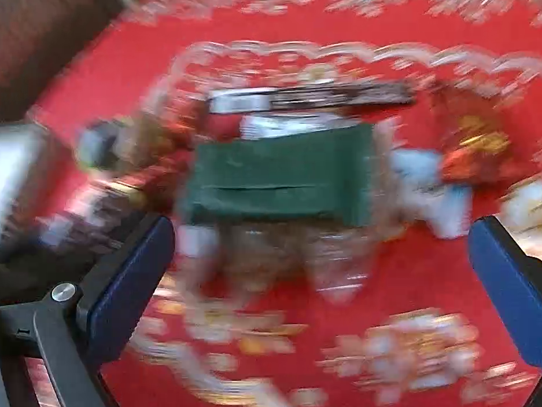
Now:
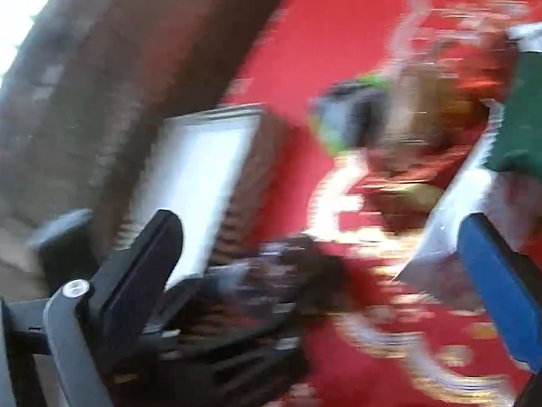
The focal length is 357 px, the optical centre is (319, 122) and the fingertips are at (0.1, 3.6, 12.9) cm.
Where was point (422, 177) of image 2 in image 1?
[133, 184]
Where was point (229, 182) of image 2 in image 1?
[14, 183]
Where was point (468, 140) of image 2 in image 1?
[166, 165]
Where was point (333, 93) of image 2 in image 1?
[95, 126]
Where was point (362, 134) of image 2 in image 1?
[105, 158]
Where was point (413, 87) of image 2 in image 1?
[137, 125]
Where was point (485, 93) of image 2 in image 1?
[181, 133]
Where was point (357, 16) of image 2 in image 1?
[133, 70]
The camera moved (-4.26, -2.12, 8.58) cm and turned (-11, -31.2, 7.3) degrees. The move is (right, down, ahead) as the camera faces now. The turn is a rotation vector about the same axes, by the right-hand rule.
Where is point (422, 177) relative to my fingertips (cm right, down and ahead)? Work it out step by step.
In image 1: (133, 184)
Lens distortion: too large to triangulate
Depth by eye: about 17.2 cm
Right of the camera = (x - centre x) * depth / focal length = (422 - 319) * 17.2 / 357 = 5.0 cm
Down from the camera = (y - centre y) * depth / focal length = (177 - 122) * 17.2 / 357 = 2.6 cm
Offset = (right, down, depth) - fingertips = (5.0, 2.6, 17.2) - (0.1, 3.6, 12.9) = (4.9, -1.0, 4.3) cm
Would closing now pinch that exact spot? no
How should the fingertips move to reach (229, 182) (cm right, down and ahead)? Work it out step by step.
In image 1: (14, 183)
Lens distortion: too large to triangulate
Depth by eye: about 27.0 cm
Right of the camera: about -7.0 cm
Down from the camera: about 4.6 cm
Offset = (right, down, depth) - fingertips = (-7.0, 4.6, 27.0) - (0.1, 3.6, 12.9) = (-7.1, 1.0, 14.1) cm
Would closing now pinch that exact spot? no
